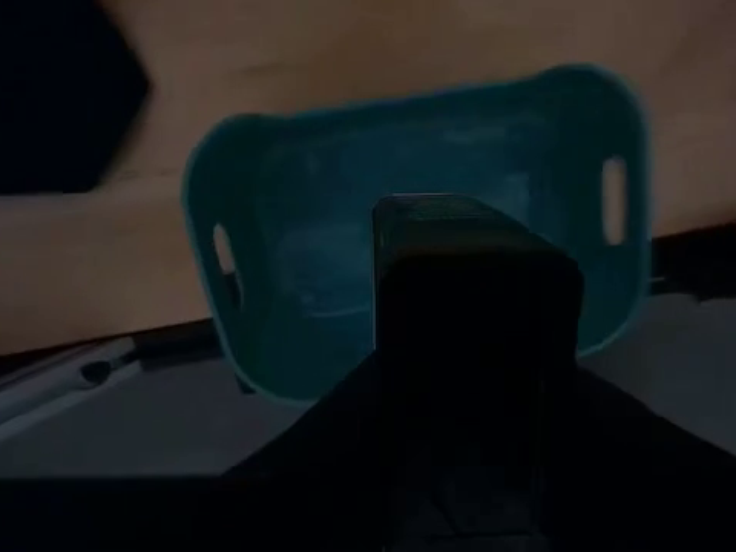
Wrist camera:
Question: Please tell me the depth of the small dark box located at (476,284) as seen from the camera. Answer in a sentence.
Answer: The small dark box located at (476,284) sits about 7.1 centimeters away.

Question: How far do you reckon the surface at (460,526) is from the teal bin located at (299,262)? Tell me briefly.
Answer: 15.6 centimeters

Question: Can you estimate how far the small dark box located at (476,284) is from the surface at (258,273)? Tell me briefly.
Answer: approx 15.1 centimeters

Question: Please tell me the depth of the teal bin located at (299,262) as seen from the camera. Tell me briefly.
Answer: 22.2 centimeters, roughly.

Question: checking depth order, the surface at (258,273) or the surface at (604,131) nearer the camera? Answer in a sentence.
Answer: The surface at (604,131) is closer to the camera.

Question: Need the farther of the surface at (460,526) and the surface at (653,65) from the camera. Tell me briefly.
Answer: Probably the surface at (653,65).

